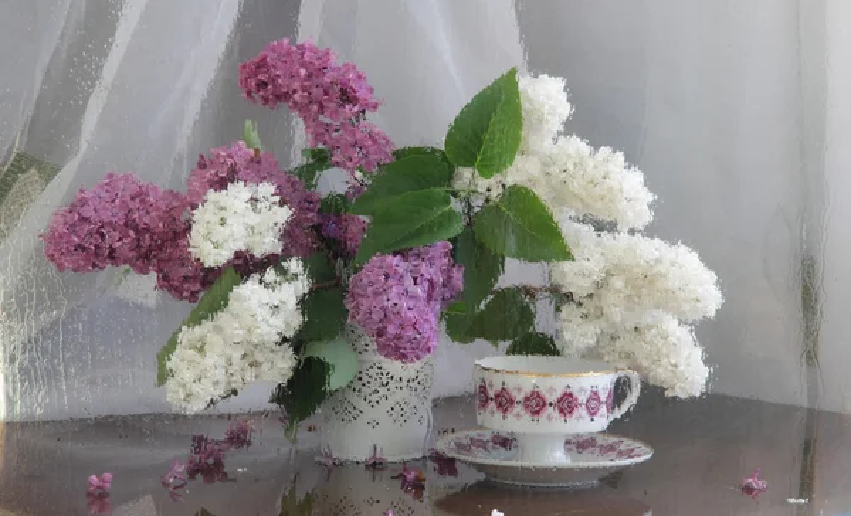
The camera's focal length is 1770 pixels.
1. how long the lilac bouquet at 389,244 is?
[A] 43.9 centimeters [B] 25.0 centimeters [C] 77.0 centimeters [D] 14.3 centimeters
A
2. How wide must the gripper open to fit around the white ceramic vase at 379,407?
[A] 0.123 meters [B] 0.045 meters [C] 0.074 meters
C
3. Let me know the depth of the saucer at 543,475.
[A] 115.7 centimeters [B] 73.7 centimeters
A
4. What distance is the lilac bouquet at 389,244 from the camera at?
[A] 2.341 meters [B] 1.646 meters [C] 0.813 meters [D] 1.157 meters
D
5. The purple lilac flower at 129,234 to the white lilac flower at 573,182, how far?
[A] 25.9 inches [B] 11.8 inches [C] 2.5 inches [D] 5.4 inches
B
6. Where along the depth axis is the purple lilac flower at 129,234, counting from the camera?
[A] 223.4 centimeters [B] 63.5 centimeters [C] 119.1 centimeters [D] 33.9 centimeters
C
